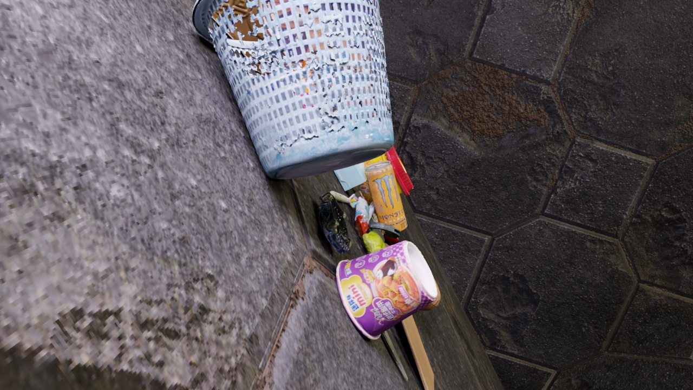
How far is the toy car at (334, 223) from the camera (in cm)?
69.6
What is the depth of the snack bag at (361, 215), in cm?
95.0
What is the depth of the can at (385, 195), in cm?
103.3
